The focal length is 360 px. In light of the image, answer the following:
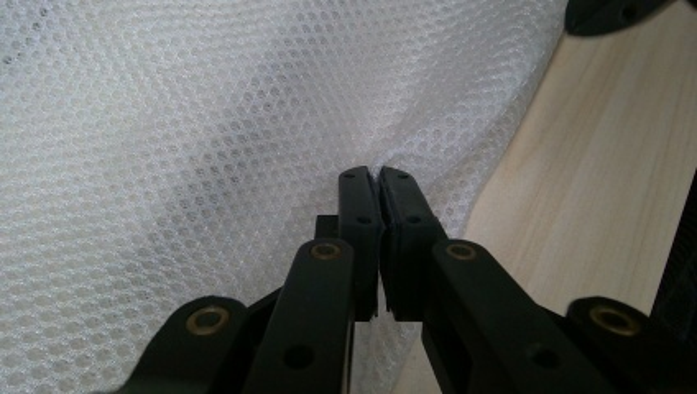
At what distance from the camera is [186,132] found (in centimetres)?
10.9

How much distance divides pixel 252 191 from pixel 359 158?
1.28 inches

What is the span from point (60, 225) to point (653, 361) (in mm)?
132

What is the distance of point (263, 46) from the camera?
0.414ft

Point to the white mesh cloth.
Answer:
[204,123]

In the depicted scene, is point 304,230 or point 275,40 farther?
point 275,40

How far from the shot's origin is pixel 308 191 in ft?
0.338

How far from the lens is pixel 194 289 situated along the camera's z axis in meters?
0.094

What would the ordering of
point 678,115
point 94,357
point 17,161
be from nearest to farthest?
point 94,357 → point 17,161 → point 678,115

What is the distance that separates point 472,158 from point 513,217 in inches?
1.17

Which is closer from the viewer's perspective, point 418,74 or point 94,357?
point 94,357

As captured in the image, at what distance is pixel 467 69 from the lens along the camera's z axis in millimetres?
118

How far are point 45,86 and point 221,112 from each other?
57 millimetres

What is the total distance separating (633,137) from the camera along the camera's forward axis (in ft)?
0.445

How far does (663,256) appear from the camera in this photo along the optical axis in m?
0.129

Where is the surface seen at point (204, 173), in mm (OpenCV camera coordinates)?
(-41, -7, 101)

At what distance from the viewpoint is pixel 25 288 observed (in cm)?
9.1

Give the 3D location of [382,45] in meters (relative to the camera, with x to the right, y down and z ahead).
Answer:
(0.011, -0.051, 0.119)
